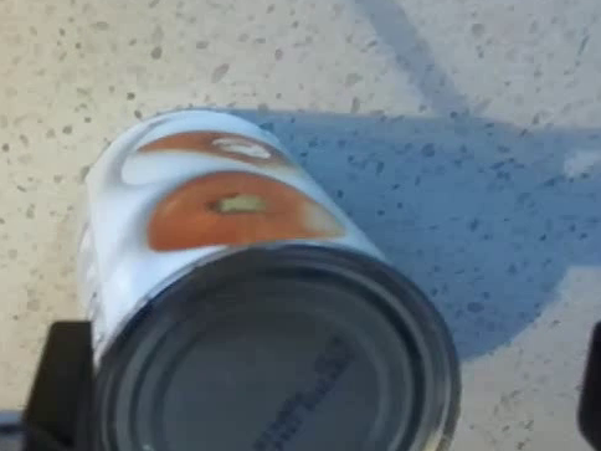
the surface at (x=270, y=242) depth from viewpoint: 168 mm.
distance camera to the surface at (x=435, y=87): 285 mm.
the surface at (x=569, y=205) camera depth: 313 mm.
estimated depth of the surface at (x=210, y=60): 264 mm.
